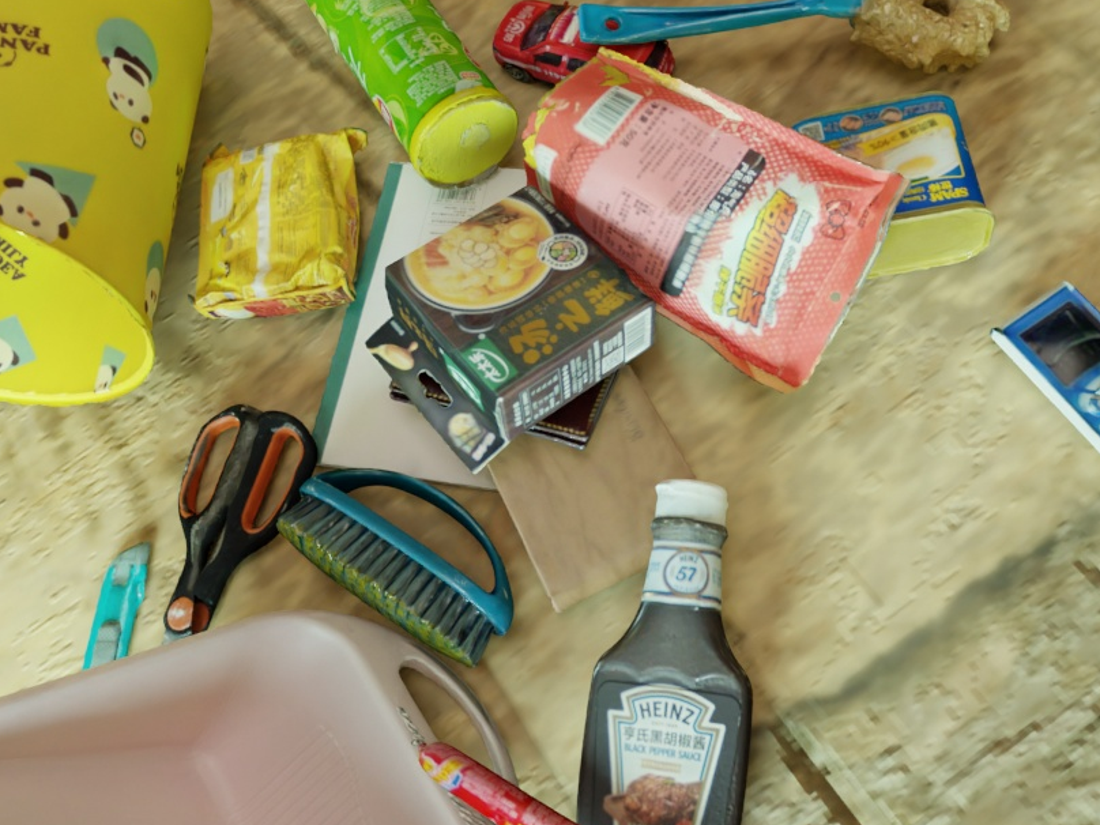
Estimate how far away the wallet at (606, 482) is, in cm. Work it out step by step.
Edge pixels: (521, 541), (680, 449)
Real size across the view ≈ 10.0 cm
Size in the image = √((680 − 521)² + (541 − 449)²) = 184 px
Focal length ≈ 1250 px
Distance from the camera = focal length × real size / size in the image = 1250 × 10.0 / 184 = 67.9 cm
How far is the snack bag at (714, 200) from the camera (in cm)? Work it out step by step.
Edge pixels: (523, 131), (863, 281)
Real size across the view ≈ 20.5 cm
Size in the image = √((863 − 523)² + (281 − 131)²) = 372 px
Distance from the camera = focal length × real size / size in the image = 1250 × 20.5 / 372 = 68.9 cm
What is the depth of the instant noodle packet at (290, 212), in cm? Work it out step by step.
Edge pixels: (282, 139), (281, 315)
Real size across the view ≈ 11.2 cm
Size in the image = √((282 − 281)² + (315 − 139)²) = 176 px
Distance from the camera = focal length × real size / size in the image = 1250 × 11.2 / 176 = 79.5 cm
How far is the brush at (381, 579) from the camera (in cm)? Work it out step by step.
Edge pixels: (303, 483), (509, 627)
Real size across the view ≈ 13.6 cm
Size in the image = √((509 − 303)² + (627 − 483)²) = 251 px
Distance from the camera = focal length × real size / size in the image = 1250 × 13.6 / 251 = 67.7 cm
